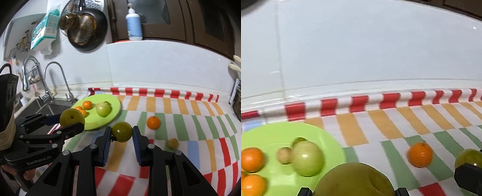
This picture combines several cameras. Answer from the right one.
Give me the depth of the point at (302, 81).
approximately 39.3 centimeters
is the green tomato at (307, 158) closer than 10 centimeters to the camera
no
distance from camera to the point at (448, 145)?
approximately 35.0 centimeters
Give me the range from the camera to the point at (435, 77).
approximately 50.0 centimeters
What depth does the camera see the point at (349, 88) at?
approximately 43.4 centimeters
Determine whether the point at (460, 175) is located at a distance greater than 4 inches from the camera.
yes
